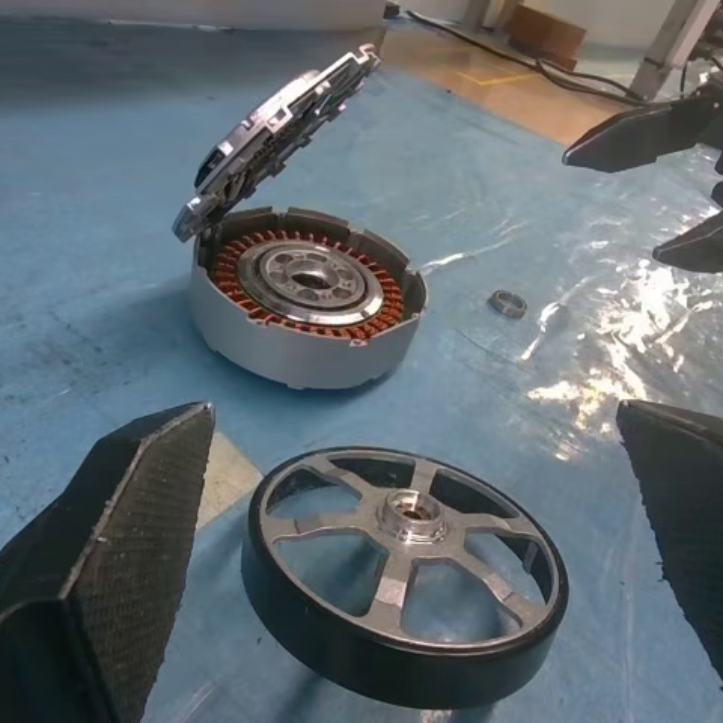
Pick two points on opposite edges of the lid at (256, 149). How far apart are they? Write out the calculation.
Physical size: about 8.9 cm
Endpoints: (174, 230), (364, 45)
Size in pixels = sqrt((364 - 174)^2 + (230 - 45)^2) = 265 px
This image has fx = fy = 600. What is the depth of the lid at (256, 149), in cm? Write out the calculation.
Distance = focal length * physical size / size in pixels = 600 * 8.9 / 265 = 20.2 cm
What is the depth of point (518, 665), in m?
0.13
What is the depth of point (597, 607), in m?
0.18
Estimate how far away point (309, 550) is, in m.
0.17
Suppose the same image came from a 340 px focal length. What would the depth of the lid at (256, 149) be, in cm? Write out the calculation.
Distance = focal length * physical size / size in pixels = 340 * 8.9 / 265 = 11.4 cm
